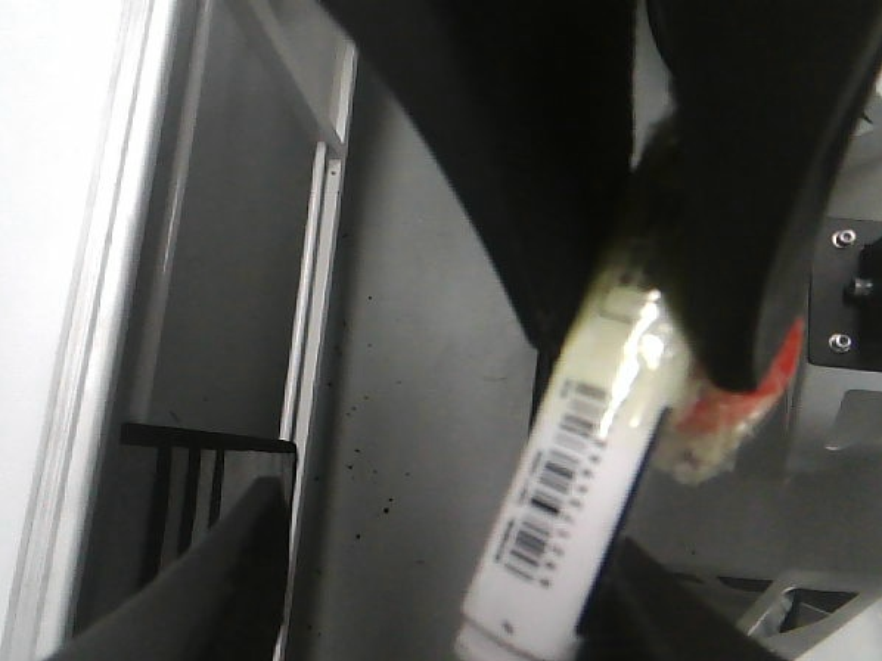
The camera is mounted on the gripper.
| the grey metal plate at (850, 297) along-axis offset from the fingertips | 20.6 cm. |
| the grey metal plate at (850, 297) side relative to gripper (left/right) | Right. |
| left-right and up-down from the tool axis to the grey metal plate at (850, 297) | Right: 19.5 cm, then down: 3.0 cm. |
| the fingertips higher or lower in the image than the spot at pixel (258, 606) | Higher. |
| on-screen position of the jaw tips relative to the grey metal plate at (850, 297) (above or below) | Below. |
